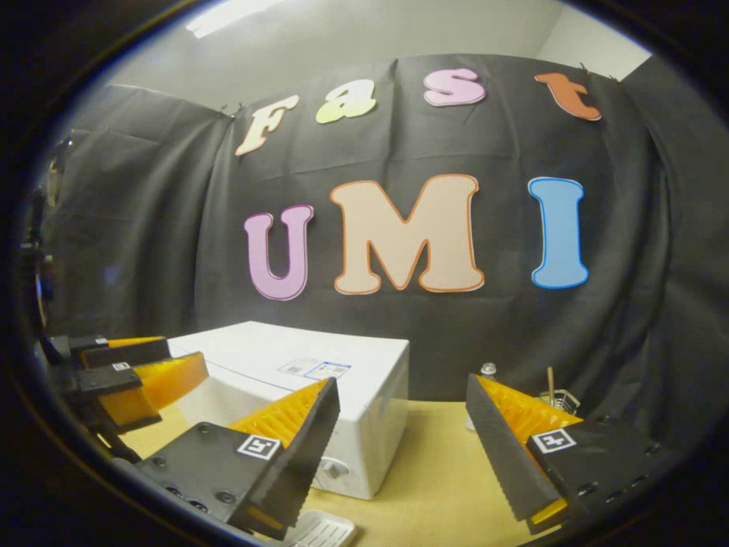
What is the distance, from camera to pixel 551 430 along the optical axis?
0.06m

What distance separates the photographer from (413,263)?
590 mm

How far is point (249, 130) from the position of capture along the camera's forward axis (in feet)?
2.86

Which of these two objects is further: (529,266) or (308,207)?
(308,207)

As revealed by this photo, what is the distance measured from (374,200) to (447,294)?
32.1 cm

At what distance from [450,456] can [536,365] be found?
0.34 m

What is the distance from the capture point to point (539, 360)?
49.2 cm

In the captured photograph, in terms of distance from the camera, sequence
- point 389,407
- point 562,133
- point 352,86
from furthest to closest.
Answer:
point 352,86, point 562,133, point 389,407

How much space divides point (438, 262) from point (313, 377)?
40.5 centimetres

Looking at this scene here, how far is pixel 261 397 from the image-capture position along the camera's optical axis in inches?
9.72

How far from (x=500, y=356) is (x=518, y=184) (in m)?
0.49

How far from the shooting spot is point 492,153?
20.66 inches

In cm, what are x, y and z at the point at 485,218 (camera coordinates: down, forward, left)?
(-15.1, 53.7, -28.1)

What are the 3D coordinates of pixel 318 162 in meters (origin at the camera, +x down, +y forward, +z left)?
(-0.385, 0.703, 0.152)

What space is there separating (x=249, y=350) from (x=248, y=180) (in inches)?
28.76

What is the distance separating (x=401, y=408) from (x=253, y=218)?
30.48 inches

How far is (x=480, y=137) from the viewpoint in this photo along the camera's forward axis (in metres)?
0.54

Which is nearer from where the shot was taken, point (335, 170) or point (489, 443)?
point (489, 443)

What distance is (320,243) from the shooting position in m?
0.68

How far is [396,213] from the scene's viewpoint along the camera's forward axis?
603 mm

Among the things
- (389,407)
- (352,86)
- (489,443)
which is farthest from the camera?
(352,86)

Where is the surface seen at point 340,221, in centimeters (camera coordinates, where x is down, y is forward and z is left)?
(-15.8, 66.4, 6.6)

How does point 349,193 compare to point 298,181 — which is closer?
point 349,193
